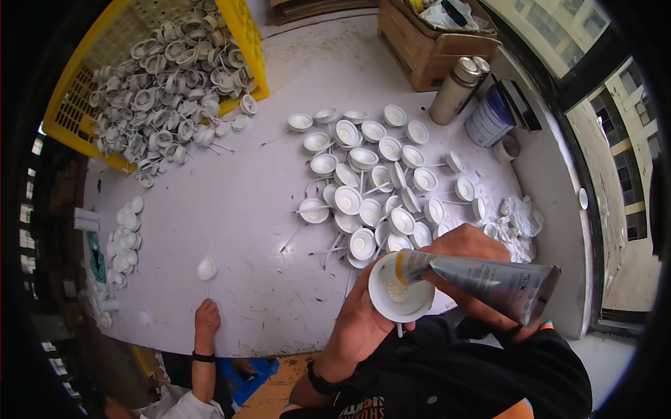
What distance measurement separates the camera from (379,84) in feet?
2.083

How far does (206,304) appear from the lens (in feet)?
1.560

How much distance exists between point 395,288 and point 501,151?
616 millimetres

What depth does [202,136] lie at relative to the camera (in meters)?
0.562

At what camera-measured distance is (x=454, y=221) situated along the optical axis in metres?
0.546

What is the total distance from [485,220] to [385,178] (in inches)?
13.09

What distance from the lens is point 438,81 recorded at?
0.559 meters

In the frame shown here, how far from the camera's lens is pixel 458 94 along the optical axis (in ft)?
1.439

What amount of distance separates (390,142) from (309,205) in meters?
0.282

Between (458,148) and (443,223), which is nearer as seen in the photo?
(443,223)

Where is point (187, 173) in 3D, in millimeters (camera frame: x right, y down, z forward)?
(-529, -114, 601)

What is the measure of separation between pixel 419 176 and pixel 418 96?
30.2 centimetres

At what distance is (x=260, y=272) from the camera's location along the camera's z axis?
54.1cm

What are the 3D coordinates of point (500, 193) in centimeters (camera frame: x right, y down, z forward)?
(51.9, -4.1, 55.3)

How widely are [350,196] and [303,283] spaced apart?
25.6cm

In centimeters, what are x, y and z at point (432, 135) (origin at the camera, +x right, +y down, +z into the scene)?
(28.3, -21.7, 58.9)

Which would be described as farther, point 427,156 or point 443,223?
point 427,156

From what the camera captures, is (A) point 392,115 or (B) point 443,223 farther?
(A) point 392,115

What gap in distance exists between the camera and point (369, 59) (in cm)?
65.7

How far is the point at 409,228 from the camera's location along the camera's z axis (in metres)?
0.494

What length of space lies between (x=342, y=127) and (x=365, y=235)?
0.937 ft
